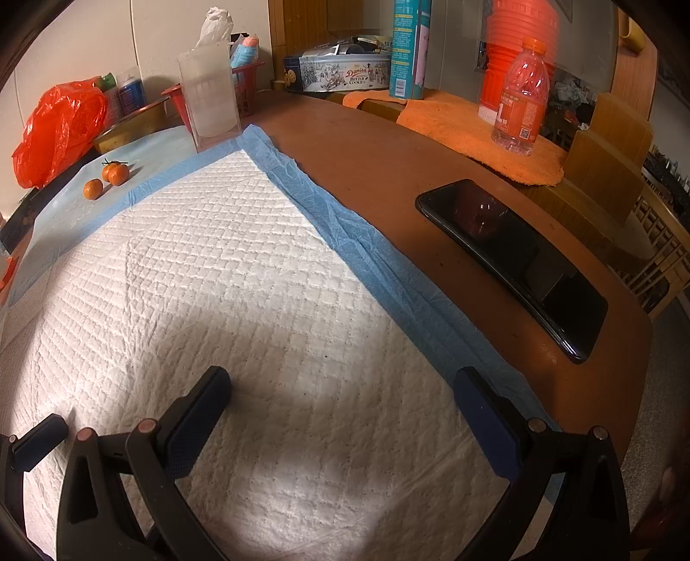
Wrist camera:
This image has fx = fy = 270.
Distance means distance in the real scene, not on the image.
> distance the spot at pixel (497, 408) and the spot at pixel (325, 89)
about 58.0 cm
> Camera distance of the spot at pixel (340, 94)?
about 41.9 cm
> nearer the camera? the spot at pixel (438, 192) or the spot at pixel (319, 251)
the spot at pixel (319, 251)
